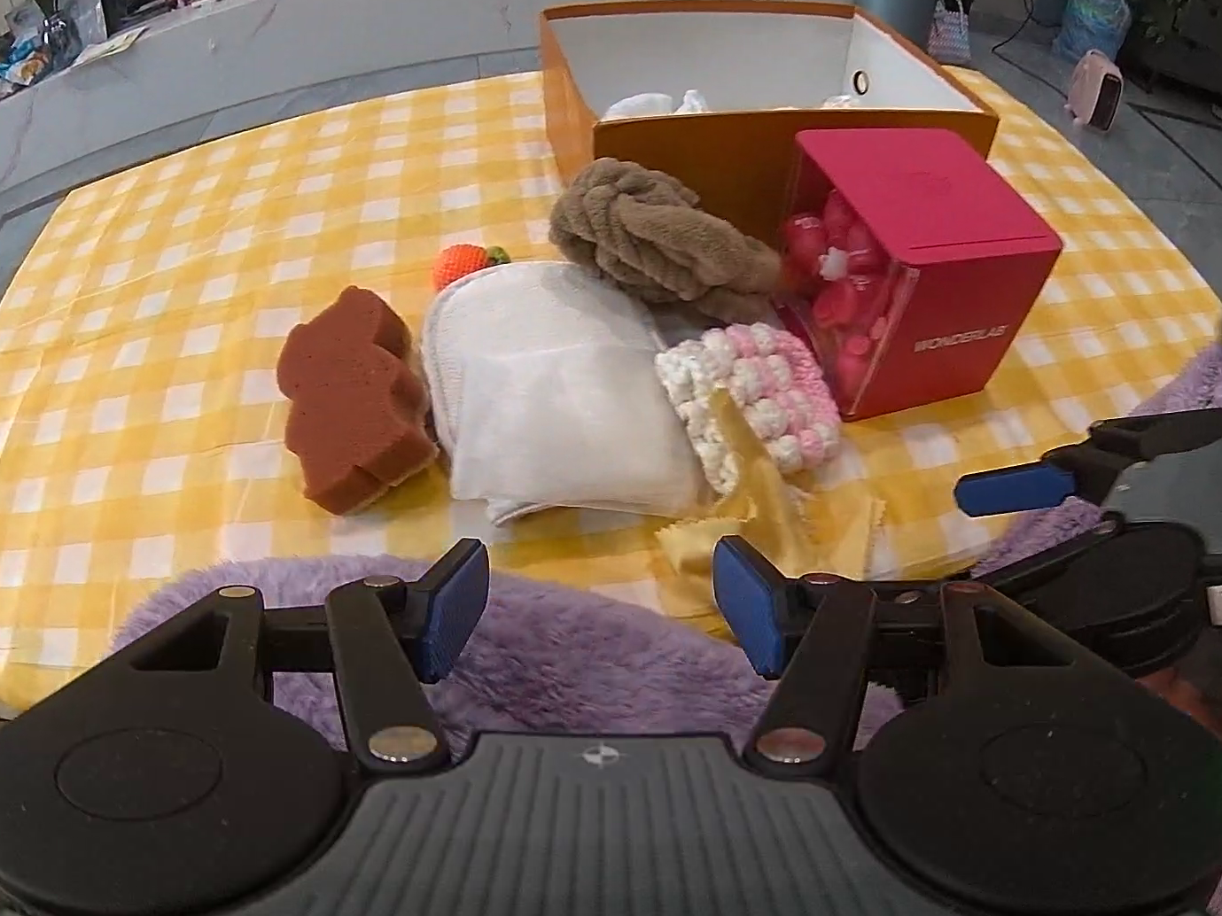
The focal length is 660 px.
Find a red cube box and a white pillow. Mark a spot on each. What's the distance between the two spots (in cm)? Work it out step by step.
Red cube box: pixel (918, 260), depth: about 26.2 cm
White pillow: pixel (540, 360), depth: about 32.8 cm
Offset in the image plane: about 17.5 cm
Depth offset = 32.8 - 26.2 = 6.6 cm
Total distance = sqrt(offset in the image plane^2 + depth offset^2) = sqrt(17.5^2 + 6.6^2) = 18.7 cm
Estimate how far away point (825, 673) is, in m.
0.073
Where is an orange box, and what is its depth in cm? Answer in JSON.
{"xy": [766, 64], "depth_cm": 53.2}
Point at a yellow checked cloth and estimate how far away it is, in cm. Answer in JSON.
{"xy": [111, 452], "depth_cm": 34.0}
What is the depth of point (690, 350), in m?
0.314
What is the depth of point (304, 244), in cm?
45.8
